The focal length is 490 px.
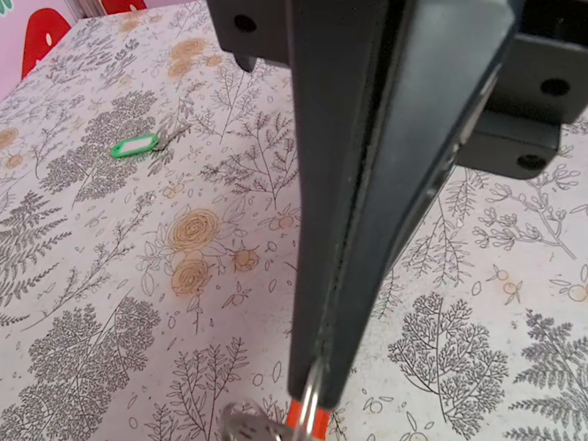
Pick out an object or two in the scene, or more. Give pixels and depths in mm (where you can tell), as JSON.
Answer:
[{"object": "red-orange key", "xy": [319, 427]}, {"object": "green key", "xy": [134, 145], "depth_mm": 460}]

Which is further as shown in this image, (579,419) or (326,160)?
(579,419)

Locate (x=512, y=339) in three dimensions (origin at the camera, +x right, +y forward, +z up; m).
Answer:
(0.114, 0.254, -0.058)

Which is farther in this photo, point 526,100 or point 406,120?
point 526,100

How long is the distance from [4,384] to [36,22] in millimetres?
547

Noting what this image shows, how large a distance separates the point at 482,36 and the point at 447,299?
210mm

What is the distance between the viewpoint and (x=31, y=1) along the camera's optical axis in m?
0.689

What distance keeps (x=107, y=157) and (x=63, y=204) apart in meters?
0.058

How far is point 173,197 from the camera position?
15.76 inches

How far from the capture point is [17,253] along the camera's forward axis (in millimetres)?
407

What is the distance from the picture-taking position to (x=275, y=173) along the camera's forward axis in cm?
38.7

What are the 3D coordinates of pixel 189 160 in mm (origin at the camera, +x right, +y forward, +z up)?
(-90, 428, 49)

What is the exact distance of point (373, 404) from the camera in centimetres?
25.2

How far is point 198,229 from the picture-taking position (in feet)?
1.208

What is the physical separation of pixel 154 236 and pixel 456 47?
0.320m

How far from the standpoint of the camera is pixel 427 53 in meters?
0.090

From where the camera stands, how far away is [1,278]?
1.282ft

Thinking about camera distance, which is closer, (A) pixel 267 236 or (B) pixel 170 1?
(A) pixel 267 236
